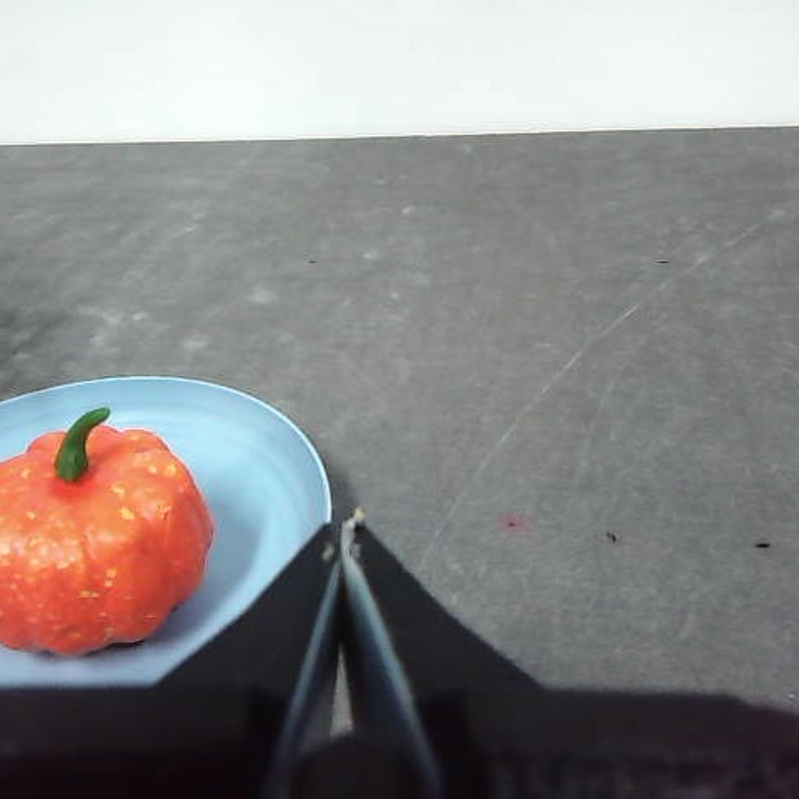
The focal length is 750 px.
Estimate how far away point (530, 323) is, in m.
0.413
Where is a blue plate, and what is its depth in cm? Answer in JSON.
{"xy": [247, 450], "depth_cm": 32.8}
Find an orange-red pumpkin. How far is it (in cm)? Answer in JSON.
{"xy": [85, 541], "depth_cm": 22.6}
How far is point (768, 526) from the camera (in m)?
0.282
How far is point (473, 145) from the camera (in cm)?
67.7
